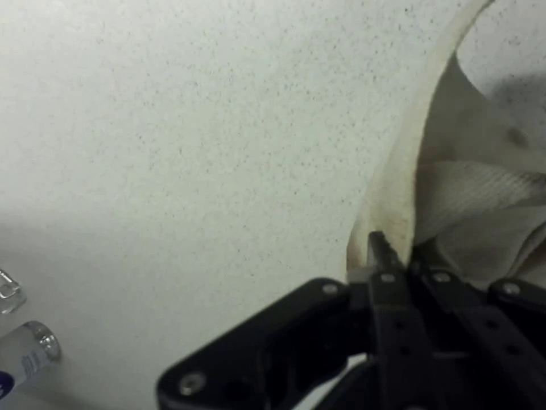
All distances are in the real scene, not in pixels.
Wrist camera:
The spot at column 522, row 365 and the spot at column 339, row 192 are 26.4 cm apart.
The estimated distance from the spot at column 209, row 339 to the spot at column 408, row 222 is 39.2 cm.
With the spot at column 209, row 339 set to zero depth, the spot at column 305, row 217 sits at -12.3 cm.
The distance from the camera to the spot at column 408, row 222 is 14.7 cm.
